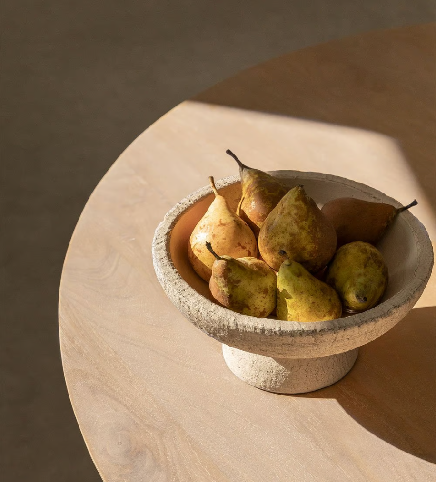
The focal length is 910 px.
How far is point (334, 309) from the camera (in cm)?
89.0
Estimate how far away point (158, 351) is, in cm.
102.4
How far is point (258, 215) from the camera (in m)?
0.975
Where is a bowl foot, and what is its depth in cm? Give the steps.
Pixel: (288, 370)
Edges: (227, 366), (348, 371)
Size in pixels = √((348 − 227)² + (371 − 366)²) = 121 px
Physical size ≈ 12.8 cm
Distance = focal length × physical size / size in pixels = 910 × 12.8 / 121 = 96.3 cm
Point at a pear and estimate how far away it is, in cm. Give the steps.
Pixel: (220, 236)
Edges: (201, 276), (231, 208)
Size in pixels = √((231 − 201)² + (276 − 208)²) = 74 px
Physical size ≈ 7.8 cm
Distance = focal length × physical size / size in pixels = 910 × 7.8 / 74 = 95.9 cm
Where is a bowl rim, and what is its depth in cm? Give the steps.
Pixel: (270, 324)
Edges: (158, 276), (432, 265)
Size in pixels = √((432 − 158)² + (276 − 265)²) = 274 px
Physical size ≈ 26.4 cm
Distance = focal length × physical size / size in pixels = 910 × 26.4 / 274 = 87.7 cm
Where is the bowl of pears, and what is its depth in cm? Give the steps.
Pixel: (291, 271)
Edges: (154, 262), (426, 279)
Size in pixels = √((426 − 154)² + (279 − 262)²) = 273 px
Physical size ≈ 27.5 cm
Distance = focal length × physical size / size in pixels = 910 × 27.5 / 273 = 91.7 cm
